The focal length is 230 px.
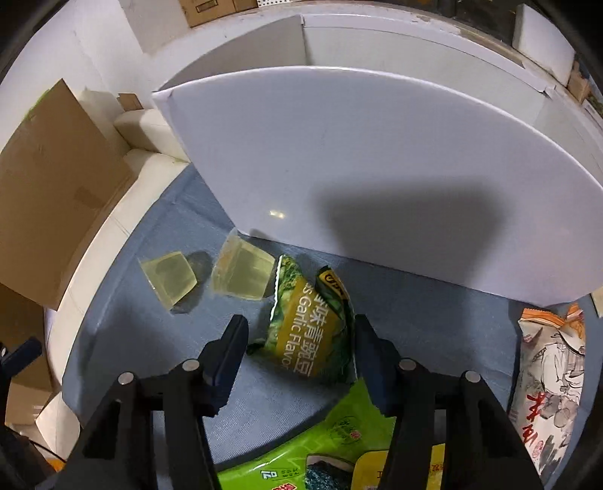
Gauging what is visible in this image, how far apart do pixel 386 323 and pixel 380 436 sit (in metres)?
0.068

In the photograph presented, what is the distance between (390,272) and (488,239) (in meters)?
0.071

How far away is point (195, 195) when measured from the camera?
195 millimetres

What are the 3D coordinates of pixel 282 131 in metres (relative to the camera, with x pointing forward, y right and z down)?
(0.068, -0.005, -0.043)

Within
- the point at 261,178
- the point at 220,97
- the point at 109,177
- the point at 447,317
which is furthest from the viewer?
the point at 109,177

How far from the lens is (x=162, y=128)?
531 millimetres

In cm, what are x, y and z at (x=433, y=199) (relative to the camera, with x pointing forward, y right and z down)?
(7.2, 5.0, -2.2)

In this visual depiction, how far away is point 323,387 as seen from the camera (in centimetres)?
12.0

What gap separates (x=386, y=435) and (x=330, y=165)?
0.135 m

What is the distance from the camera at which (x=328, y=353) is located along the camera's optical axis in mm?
104

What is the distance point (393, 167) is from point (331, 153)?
2.1cm

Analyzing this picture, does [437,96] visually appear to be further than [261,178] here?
No

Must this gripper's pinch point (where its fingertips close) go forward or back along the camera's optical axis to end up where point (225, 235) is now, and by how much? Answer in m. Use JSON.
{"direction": "forward", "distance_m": 0.042}

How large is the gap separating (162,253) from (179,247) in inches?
0.74

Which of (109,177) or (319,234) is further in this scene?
(109,177)

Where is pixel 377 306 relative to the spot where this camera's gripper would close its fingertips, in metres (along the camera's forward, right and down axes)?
(0.005, 0.048, -0.009)

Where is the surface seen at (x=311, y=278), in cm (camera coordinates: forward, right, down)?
(14.8, 0.9, 1.1)

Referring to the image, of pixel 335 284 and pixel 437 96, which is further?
pixel 335 284

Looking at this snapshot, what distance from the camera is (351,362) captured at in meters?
0.114

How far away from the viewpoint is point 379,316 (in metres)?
0.132

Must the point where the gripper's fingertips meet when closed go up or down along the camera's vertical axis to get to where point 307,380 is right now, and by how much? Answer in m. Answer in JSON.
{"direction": "down", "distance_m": 0.034}

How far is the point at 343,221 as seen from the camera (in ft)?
0.358

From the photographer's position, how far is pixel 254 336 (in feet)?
0.453

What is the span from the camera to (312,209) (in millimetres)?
109

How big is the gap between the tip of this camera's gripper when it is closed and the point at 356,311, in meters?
0.036

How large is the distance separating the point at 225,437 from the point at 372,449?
3.55 inches

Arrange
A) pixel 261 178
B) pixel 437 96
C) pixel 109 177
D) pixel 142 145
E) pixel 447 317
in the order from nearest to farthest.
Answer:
pixel 437 96 → pixel 261 178 → pixel 447 317 → pixel 109 177 → pixel 142 145
